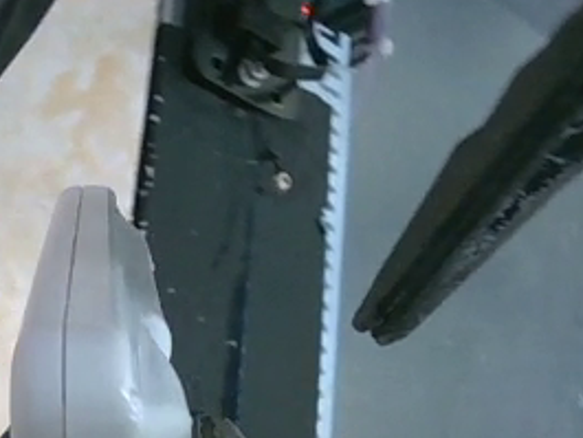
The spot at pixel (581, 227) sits 70.8 cm from the camera.
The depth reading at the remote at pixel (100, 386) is 10.1 cm.
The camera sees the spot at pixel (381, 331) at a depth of 17.1 cm.
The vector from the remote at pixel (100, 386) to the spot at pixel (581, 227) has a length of 64.5 cm.
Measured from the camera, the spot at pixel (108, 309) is 11.3 cm away.
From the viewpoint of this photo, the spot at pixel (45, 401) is 10.0 cm away.
